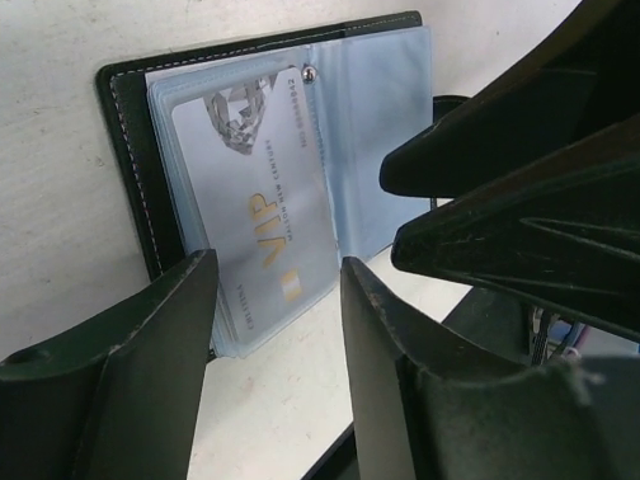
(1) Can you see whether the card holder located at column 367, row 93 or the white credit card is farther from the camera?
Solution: card holder
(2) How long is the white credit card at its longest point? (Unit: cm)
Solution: 8.7
